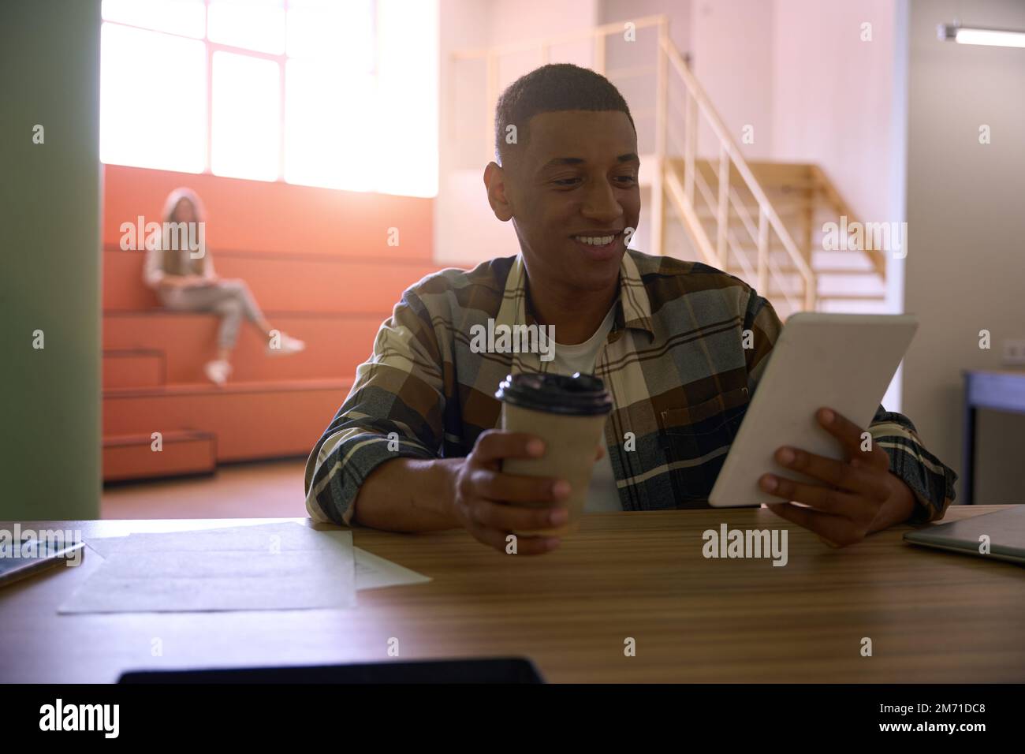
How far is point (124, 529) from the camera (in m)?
0.941
